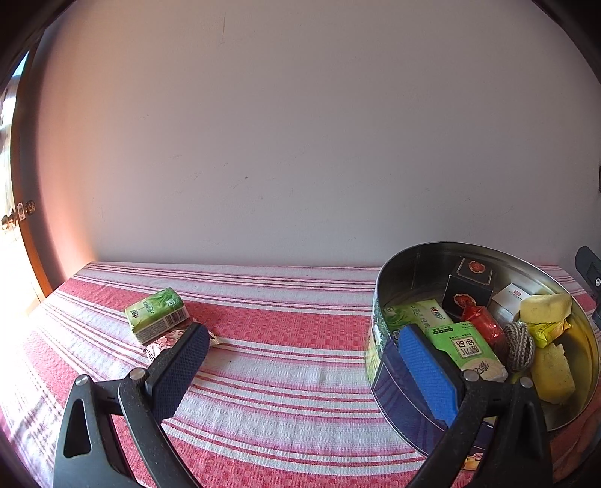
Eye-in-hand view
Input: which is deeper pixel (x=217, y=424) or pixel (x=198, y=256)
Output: pixel (x=198, y=256)
